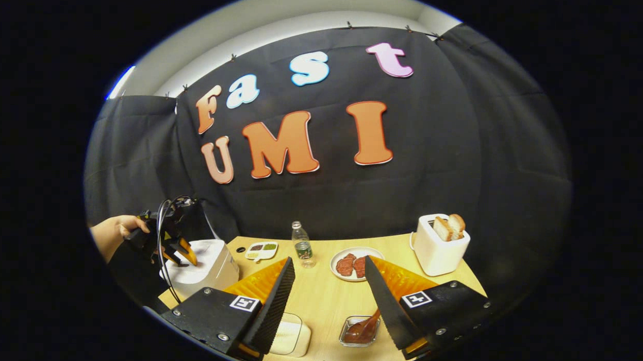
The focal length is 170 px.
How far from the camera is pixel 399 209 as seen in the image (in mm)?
684

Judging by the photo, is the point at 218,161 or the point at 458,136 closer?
the point at 458,136

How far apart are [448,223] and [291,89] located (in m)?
0.867

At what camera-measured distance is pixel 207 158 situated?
32.77 inches

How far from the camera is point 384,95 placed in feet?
1.935

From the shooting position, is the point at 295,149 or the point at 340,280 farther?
the point at 295,149

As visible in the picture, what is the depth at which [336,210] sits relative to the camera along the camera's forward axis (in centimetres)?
74.8

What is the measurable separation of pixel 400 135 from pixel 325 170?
372 millimetres

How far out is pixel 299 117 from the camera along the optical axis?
671 mm

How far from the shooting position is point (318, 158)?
706 millimetres

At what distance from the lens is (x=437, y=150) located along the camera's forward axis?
0.589 meters

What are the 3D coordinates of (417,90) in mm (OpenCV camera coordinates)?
(435, -473, 549)

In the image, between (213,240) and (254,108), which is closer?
(213,240)

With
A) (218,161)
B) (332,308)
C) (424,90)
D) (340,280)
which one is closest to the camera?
(332,308)

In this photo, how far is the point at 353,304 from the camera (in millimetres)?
336

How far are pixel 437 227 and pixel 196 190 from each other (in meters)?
1.283

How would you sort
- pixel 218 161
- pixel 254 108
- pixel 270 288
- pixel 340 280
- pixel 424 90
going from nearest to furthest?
1. pixel 270 288
2. pixel 340 280
3. pixel 424 90
4. pixel 254 108
5. pixel 218 161

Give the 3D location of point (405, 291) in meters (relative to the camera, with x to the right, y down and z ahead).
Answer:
(0.055, 0.083, 0.074)

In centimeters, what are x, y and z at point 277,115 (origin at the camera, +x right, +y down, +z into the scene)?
(-20.3, -34.1, 69.0)

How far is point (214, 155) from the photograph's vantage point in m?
0.813

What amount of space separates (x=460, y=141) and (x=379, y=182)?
476 millimetres

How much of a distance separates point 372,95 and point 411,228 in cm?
73.1

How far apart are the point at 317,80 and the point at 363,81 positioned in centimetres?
20.6
